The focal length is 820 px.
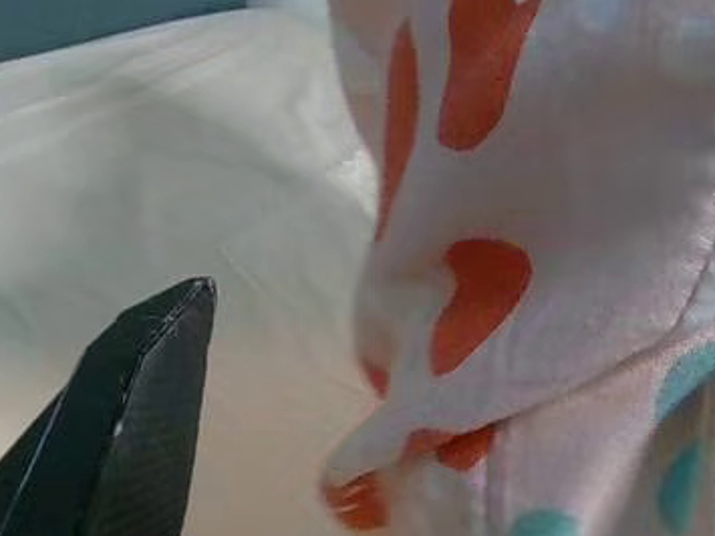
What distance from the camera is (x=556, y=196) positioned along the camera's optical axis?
9.6cm

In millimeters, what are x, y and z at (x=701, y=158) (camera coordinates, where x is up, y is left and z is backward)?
(10, -31, -72)

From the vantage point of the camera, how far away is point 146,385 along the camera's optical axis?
0.09 m

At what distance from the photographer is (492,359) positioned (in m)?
0.11

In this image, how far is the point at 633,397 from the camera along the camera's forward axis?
0.09 m

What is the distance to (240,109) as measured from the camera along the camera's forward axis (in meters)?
0.83

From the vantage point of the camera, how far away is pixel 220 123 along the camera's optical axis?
81.9 centimetres

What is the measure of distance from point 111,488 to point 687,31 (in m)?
0.07

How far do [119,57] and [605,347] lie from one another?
32.90 inches

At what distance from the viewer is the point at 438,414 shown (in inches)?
4.18

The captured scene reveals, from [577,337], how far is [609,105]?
0.081 ft

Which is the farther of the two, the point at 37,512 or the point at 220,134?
the point at 220,134

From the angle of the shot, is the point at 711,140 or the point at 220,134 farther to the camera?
the point at 220,134

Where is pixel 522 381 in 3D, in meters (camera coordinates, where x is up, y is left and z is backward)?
(-0.013, -0.019, -0.092)

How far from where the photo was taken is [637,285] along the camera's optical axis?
8.5 cm

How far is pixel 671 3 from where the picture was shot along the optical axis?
0.229ft

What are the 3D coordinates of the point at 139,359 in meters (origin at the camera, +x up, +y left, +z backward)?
(-0.010, 0.023, -0.089)

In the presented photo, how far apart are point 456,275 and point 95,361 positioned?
50mm

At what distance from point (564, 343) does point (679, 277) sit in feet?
0.05
